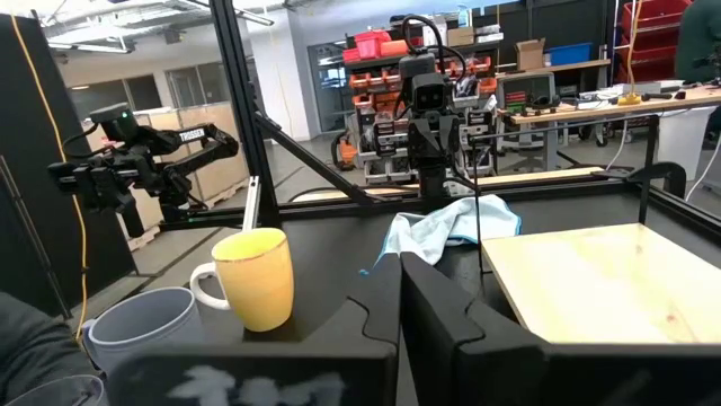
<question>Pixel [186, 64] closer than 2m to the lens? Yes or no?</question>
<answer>No.</answer>
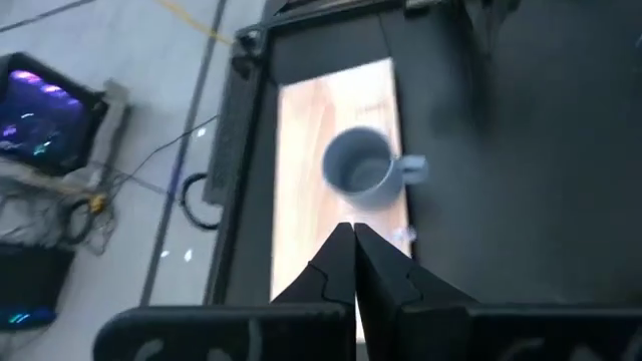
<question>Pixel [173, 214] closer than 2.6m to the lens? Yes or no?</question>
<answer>Yes.</answer>
